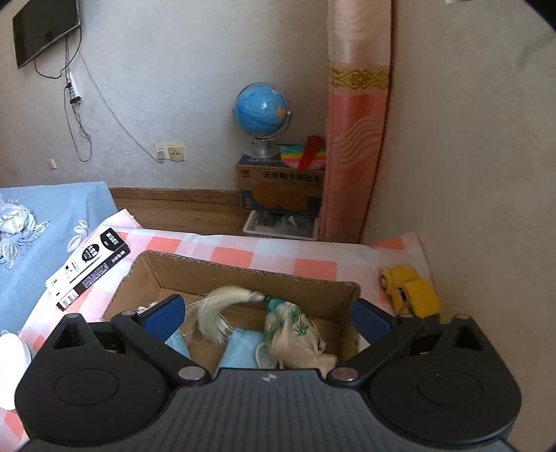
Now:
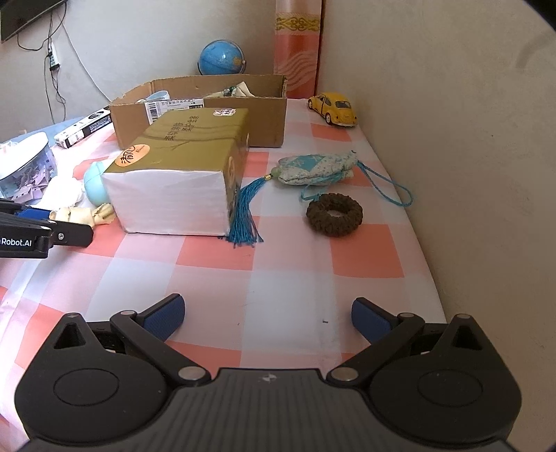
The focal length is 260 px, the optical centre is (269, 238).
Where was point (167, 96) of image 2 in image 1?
hidden
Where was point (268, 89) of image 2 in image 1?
[325, 298]
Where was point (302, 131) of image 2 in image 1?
hidden
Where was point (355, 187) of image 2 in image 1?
out of view
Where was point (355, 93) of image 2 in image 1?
[449, 271]
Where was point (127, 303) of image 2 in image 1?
out of view
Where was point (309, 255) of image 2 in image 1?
out of view
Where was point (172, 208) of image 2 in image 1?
out of view
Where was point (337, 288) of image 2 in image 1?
out of view
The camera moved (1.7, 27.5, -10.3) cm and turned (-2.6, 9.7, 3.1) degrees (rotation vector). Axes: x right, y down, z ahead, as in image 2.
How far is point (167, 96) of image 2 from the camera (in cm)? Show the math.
Match in image 1: hidden, so can't triangulate
Depth by eye ~ 27.4 cm
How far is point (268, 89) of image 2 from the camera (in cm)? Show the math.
Match in image 1: (325, 298)
Lens distortion: too large to triangulate
Depth by eye ~ 35.5 cm
